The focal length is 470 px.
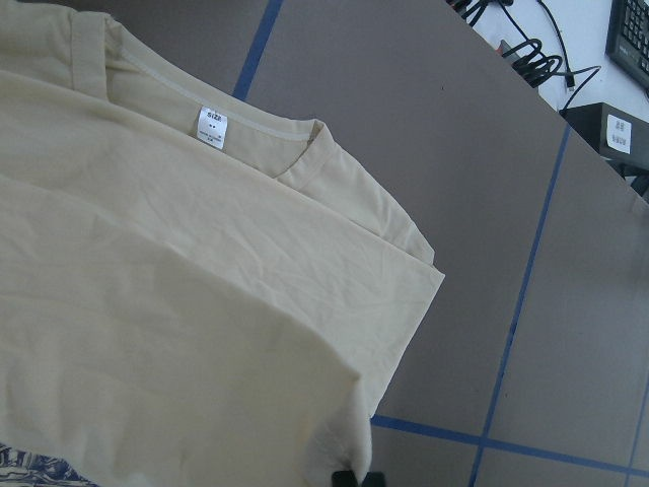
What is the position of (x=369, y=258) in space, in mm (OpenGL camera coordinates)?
(39, -11, -417)

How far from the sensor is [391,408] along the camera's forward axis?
44.6 centimetres

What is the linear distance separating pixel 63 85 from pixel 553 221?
538mm

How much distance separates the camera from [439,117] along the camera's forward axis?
1.518 feet

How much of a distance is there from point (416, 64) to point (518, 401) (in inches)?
15.85

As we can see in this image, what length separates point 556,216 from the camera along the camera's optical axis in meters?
0.587

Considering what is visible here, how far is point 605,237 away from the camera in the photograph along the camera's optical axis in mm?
661

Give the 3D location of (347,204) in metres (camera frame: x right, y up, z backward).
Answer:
(0.019, 0.036, -0.403)

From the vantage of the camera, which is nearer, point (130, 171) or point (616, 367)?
point (130, 171)

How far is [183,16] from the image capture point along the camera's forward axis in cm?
31.8

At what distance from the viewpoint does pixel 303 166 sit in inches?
14.86

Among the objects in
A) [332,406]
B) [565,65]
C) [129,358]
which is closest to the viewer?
[332,406]

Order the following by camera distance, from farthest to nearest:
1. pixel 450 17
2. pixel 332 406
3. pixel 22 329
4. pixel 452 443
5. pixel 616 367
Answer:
pixel 616 367 > pixel 452 443 > pixel 450 17 > pixel 22 329 > pixel 332 406

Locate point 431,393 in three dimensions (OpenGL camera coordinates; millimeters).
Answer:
(107, -148, -476)

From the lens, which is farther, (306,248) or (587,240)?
(587,240)

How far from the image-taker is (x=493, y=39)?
63.4cm

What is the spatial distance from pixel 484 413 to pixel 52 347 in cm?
43.8

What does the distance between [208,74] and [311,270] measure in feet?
0.543

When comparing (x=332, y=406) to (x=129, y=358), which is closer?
(x=332, y=406)

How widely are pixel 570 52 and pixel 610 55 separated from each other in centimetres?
13.0

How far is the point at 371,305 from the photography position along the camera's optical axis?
419 millimetres

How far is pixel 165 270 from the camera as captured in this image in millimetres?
311
